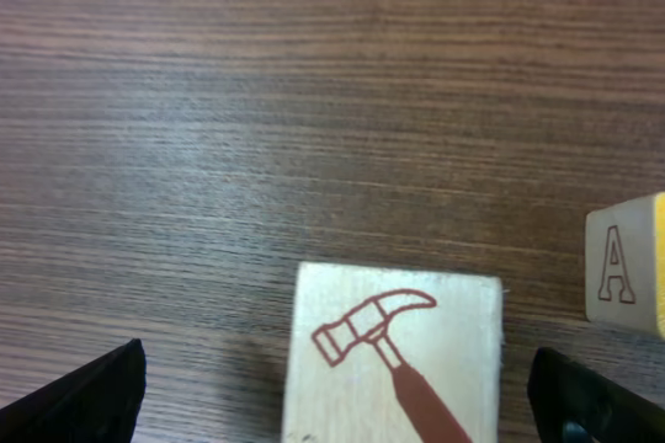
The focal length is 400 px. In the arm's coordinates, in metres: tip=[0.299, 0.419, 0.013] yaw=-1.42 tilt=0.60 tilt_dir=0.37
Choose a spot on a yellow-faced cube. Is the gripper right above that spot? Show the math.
Yellow-faced cube: at (659, 239)
Spot straight below the gripper: (336, 366)
Error right in the image ≈ 0.068 m
Error up in the image ≈ 0.028 m
Image right, in the arm's axes = (cos(yaw), sin(yaw)) = (cos(-1.42), sin(-1.42)) = (0.150, -0.989)
Image up, in the arm's axes = (-sin(yaw), cos(yaw)) = (0.989, 0.150)
Move = error right × image right + error up × image up = 0.068 × (0.150, -0.989) + 0.028 × (0.989, 0.150) = (0.038, -0.063) m
Target = tip + move = (0.299, 0.419) + (0.038, -0.063) = (0.337, 0.356) m
Length of the move = √(0.038² + (-0.063)²) = 0.074 m
Lined up (within 0.02 m)? 0.074 ≥ 0.02, so no
